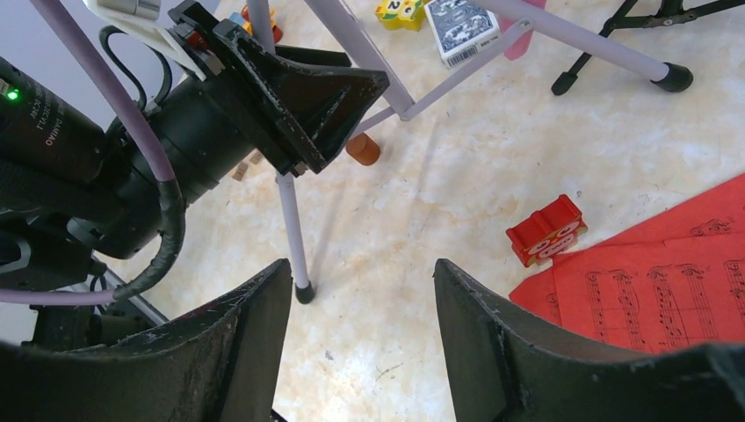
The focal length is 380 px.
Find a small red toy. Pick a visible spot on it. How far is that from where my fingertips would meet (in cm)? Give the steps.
Where the fingertips would meet: pixel (362, 266), depth ~ 14.9 cm
Small red toy: pixel (544, 235), depth ~ 25.9 cm
Forward = object depth - fingertip depth = 25.9 - 14.9 = 11.0 cm
Right of the fingertips ~ 12.1 cm
Down from the fingertips ~ -0.6 cm
Distance = sqrt(forward**2 + right**2 + down**2) = sqrt(11.0**2 + 12.1**2 + (-0.6)**2) = 16.4 cm
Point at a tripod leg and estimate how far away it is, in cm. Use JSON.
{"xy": [565, 81], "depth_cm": 33.8}
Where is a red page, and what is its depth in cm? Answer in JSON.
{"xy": [650, 296], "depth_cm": 27.0}
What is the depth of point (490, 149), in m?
0.371
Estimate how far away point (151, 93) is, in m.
0.743
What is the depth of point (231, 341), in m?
0.083
